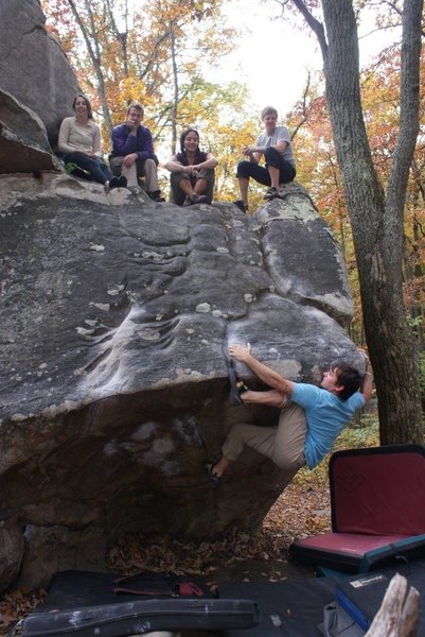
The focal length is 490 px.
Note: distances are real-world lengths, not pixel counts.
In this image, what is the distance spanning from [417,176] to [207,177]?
10693 mm

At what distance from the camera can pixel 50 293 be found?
4.18 m

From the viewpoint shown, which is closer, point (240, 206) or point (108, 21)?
point (240, 206)

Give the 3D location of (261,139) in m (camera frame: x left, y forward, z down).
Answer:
(-0.64, 6.43, -2.35)

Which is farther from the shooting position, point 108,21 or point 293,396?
point 108,21

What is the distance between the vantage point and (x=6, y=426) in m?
3.33

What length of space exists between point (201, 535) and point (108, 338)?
8.03ft

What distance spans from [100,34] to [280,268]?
12564 millimetres

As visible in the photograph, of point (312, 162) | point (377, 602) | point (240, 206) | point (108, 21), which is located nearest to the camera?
point (377, 602)

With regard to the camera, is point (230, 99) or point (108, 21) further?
point (230, 99)

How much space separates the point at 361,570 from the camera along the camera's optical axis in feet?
12.3

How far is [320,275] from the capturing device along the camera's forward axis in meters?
4.84

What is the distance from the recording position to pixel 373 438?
1145 centimetres

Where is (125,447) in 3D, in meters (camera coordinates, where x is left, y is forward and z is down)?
(0.72, 4.03, 1.06)

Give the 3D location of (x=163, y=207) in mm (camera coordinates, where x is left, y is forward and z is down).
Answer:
(536, 5371, -1218)

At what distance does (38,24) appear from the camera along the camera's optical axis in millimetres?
6367

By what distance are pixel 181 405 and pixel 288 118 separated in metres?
10.6

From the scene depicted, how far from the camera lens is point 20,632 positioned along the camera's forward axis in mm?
3393

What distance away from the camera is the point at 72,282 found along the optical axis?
427cm

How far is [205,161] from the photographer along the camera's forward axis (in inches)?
248

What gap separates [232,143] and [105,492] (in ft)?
42.6

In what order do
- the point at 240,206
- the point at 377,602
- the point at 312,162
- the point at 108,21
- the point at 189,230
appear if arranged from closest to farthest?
1. the point at 377,602
2. the point at 189,230
3. the point at 240,206
4. the point at 108,21
5. the point at 312,162

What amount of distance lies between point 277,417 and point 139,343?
4.81ft
